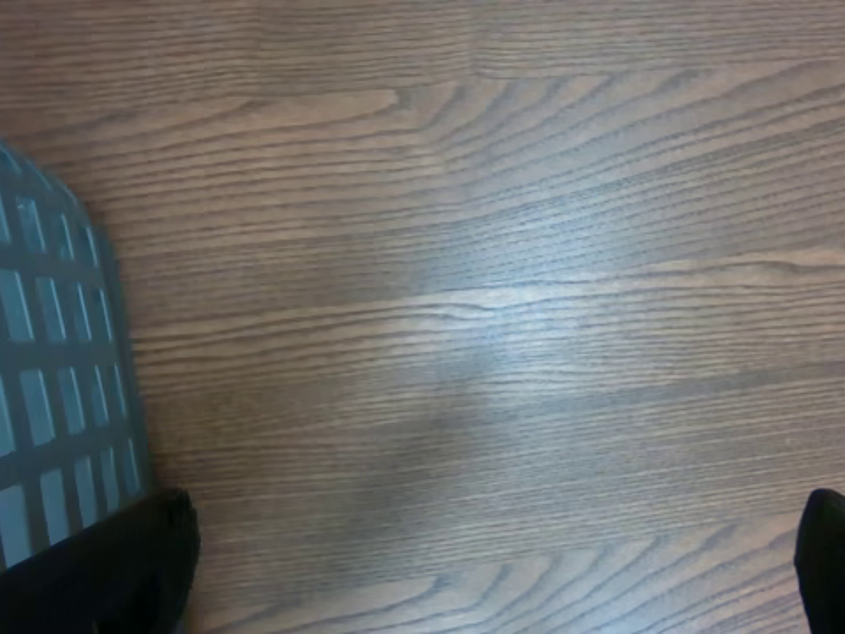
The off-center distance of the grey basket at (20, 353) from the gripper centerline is 16.4 cm to the left.
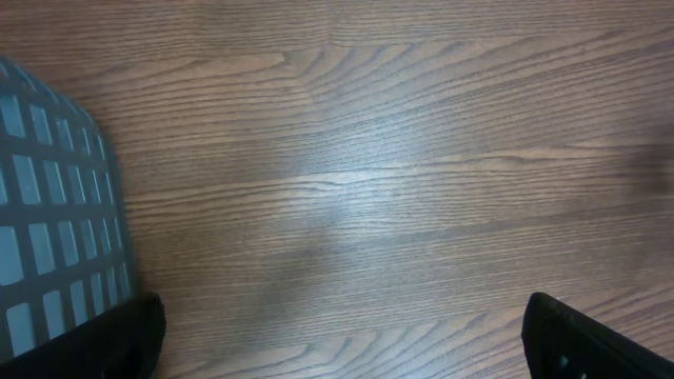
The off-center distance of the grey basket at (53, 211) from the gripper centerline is 16.2 cm to the left.
